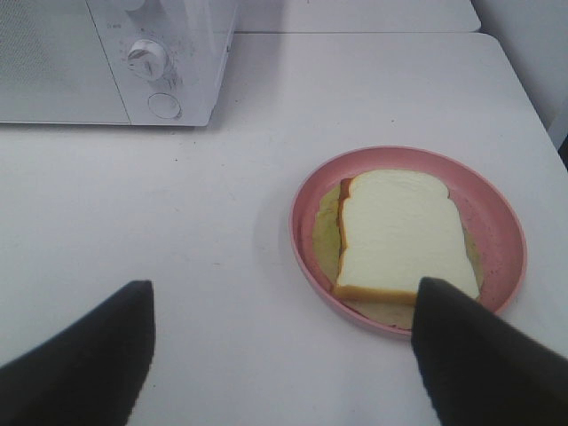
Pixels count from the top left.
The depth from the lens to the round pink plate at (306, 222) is 42 cm.
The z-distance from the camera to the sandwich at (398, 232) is 37 cm.
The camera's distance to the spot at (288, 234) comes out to 43 cm.
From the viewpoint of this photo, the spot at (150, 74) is 46 cm away.
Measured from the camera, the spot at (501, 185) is 47 cm away.
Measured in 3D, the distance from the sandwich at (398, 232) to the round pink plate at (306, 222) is 9 cm.
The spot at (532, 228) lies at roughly 43 cm from the camera.
